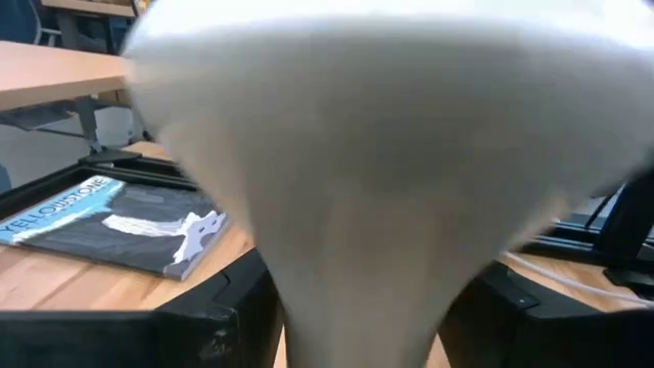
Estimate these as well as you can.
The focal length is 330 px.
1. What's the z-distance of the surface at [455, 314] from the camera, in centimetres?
8.0 centimetres.
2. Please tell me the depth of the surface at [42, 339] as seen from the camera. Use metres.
0.035 metres.
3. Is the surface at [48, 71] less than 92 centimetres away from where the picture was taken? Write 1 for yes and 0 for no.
1
